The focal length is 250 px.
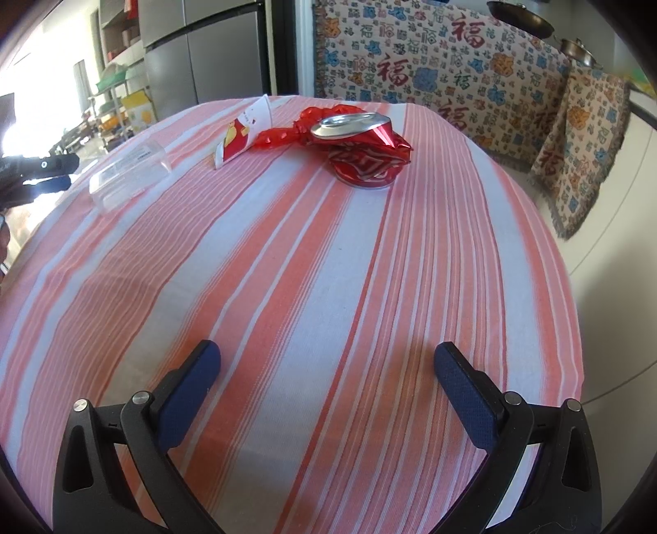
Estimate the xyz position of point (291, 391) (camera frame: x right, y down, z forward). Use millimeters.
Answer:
(-15, 53, 101)

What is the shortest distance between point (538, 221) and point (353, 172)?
0.585ft

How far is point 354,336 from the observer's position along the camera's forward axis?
4.61 inches

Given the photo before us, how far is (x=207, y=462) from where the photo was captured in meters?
0.077

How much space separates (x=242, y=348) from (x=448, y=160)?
0.247m

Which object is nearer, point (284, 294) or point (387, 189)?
point (284, 294)

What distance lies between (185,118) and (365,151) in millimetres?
382

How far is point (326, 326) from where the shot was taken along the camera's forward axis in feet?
0.396

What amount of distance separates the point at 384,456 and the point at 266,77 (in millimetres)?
1135

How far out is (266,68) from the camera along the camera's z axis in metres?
0.752

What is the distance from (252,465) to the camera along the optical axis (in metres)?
0.079

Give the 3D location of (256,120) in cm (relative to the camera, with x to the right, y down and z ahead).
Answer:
(-6.7, -14.3, 20.7)

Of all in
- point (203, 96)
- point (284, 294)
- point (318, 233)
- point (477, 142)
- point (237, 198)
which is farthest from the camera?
point (203, 96)

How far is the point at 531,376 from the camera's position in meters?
0.094

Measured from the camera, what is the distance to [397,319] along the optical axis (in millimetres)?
122

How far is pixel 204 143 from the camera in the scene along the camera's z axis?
0.846ft

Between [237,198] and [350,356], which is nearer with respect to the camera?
[350,356]
